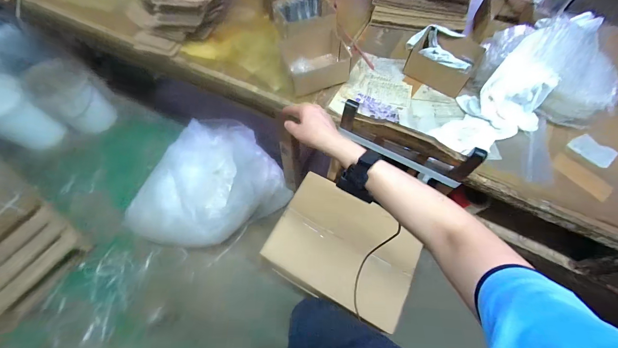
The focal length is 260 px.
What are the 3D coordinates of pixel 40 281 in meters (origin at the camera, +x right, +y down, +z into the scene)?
(-1.427, 0.572, 1.397)

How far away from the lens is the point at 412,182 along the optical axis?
1.209 feet

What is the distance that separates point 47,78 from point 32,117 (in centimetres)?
28.8

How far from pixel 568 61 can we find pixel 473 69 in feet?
0.758

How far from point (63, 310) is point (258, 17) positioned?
1782 millimetres

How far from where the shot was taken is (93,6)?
127.5cm

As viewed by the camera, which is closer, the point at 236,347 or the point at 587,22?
the point at 587,22

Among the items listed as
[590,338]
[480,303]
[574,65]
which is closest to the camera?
[590,338]

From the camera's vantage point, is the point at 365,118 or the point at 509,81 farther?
the point at 509,81

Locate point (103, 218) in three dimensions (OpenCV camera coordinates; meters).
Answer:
(-1.241, 0.266, 1.585)

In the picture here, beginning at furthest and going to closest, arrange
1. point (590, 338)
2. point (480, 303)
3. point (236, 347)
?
point (236, 347), point (480, 303), point (590, 338)

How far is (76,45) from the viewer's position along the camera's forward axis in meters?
1.640

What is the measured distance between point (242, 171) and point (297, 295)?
68.0cm

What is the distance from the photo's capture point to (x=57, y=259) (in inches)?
56.60

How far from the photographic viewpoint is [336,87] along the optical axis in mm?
852

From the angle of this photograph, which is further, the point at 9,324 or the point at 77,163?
the point at 77,163

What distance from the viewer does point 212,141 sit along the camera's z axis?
1.602m

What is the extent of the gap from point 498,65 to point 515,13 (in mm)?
502

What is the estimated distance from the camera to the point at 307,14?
0.987 metres

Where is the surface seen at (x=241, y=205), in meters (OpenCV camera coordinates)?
(-0.321, 0.149, 1.242)

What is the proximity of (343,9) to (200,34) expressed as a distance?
1.861ft

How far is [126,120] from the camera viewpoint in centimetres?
180.2

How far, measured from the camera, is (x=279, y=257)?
33.55 inches
